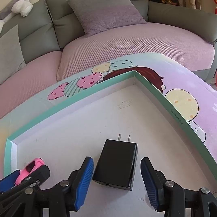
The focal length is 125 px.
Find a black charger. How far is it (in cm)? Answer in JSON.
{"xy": [116, 164], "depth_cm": 12.4}
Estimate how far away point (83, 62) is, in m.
0.378
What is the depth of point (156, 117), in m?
0.180
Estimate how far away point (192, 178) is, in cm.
12.3
